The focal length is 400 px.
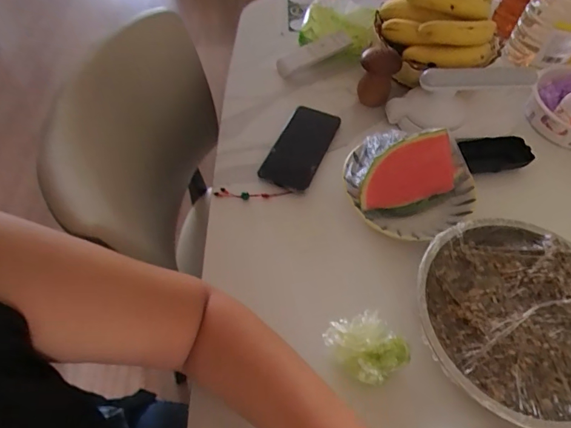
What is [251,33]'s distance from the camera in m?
0.723

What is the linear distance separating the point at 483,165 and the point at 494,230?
0.527 feet

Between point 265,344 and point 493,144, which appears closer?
point 265,344

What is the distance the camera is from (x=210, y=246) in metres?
0.548

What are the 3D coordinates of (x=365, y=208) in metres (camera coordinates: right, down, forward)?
(0.103, -0.007, 0.507)

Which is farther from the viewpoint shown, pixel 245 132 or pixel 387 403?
pixel 245 132

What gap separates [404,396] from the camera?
17.07 inches

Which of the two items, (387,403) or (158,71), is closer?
(387,403)

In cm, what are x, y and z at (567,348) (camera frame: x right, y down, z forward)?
(27.9, 13.3, 39.1)

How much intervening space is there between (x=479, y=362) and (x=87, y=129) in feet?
3.375

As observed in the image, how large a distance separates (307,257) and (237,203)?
0.407 feet

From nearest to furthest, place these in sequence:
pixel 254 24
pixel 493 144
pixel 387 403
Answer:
pixel 387 403
pixel 493 144
pixel 254 24

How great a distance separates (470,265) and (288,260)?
0.235m

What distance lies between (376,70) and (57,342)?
0.539 metres

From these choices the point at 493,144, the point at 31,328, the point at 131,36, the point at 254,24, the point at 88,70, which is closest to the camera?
the point at 31,328

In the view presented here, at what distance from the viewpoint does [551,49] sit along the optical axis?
62.8 cm

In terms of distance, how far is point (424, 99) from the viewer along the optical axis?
0.586 meters

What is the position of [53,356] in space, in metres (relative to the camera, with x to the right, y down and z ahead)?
(-0.159, 0.098, 0.272)

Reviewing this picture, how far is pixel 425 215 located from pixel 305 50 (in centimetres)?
36.6

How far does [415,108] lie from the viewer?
1.950 ft

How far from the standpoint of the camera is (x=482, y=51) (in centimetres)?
57.6

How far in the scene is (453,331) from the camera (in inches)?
16.20

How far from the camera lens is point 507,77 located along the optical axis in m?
0.563
